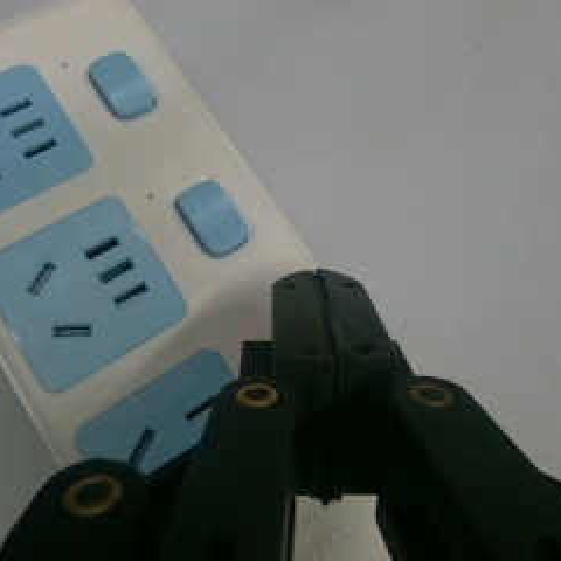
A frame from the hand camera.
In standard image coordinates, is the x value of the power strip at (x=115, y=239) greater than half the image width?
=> no
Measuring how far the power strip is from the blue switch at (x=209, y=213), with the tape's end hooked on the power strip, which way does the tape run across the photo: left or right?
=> right
